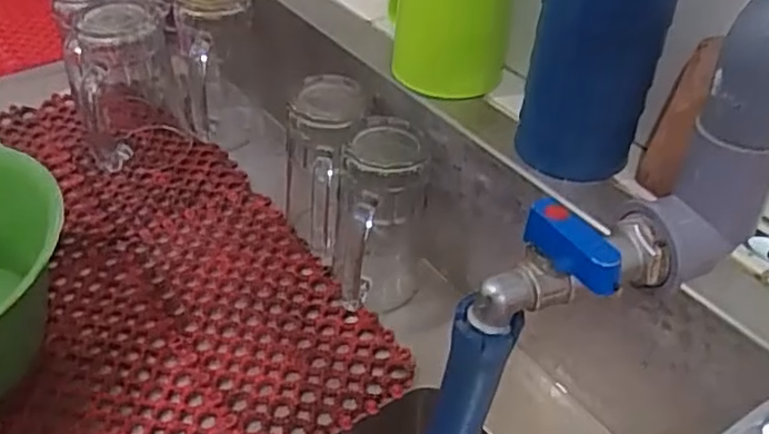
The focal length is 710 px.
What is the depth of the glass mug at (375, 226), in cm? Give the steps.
Endpoints: (390, 116), (372, 311)
True size: about 15.9 cm
Size in pixels = sqrt((390 - 372)^2 + (311 - 116)^2) = 196 px
Depth = focal length * true size / size in pixels = 710 * 15.9 / 196 = 57.6 cm
